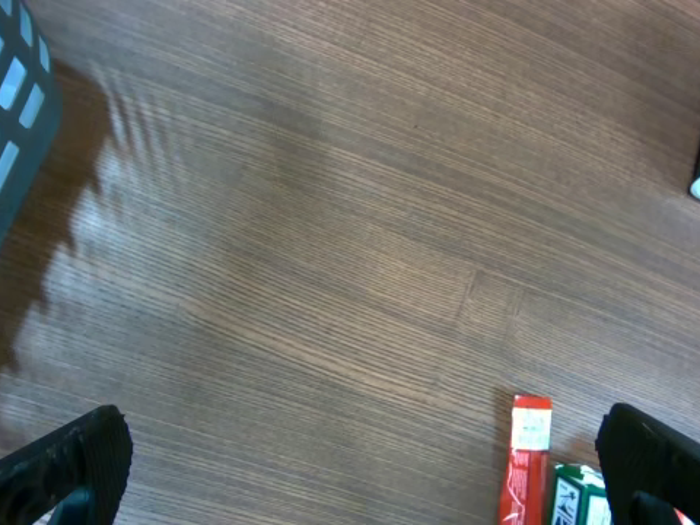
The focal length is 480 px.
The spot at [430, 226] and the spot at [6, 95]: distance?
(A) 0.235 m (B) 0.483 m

(A) 0.235 m

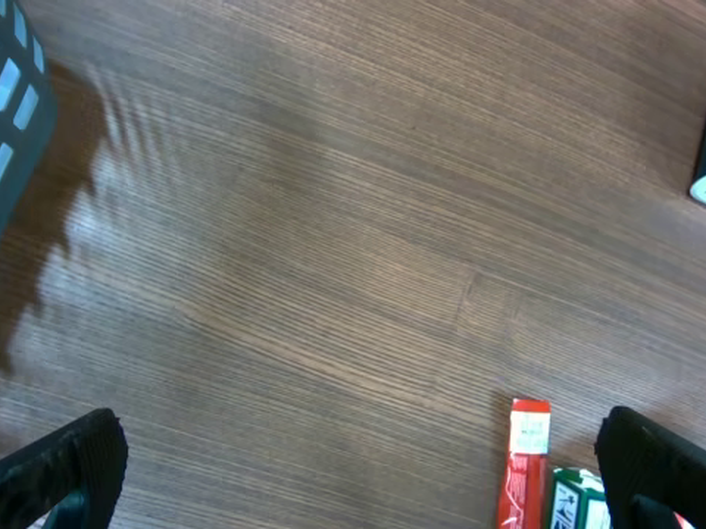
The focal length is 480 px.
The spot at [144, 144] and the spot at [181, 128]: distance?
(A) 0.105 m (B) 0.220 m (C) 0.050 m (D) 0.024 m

(D) 0.024 m

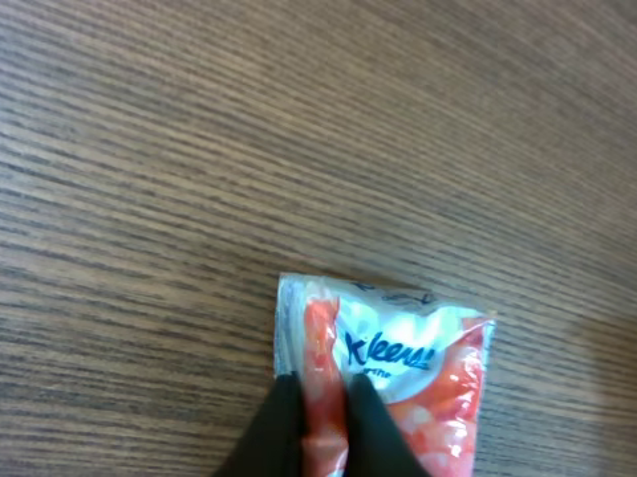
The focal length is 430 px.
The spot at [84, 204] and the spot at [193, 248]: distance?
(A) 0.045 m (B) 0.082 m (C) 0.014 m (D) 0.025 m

(D) 0.025 m

